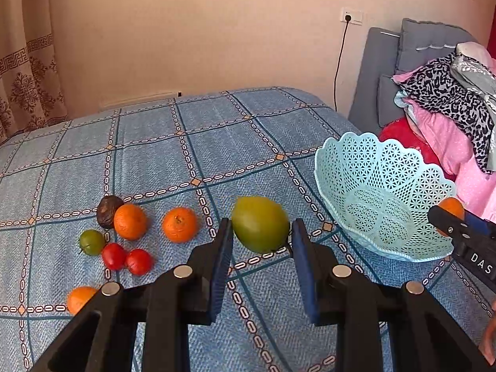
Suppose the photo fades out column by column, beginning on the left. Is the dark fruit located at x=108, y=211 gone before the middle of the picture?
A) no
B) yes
B
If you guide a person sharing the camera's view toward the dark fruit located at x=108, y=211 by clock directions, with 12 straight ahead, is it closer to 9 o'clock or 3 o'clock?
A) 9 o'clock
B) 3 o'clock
A
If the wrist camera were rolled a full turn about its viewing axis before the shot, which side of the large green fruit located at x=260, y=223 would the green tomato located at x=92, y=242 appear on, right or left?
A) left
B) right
A
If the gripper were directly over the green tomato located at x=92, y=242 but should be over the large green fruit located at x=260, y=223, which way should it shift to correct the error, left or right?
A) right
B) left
A
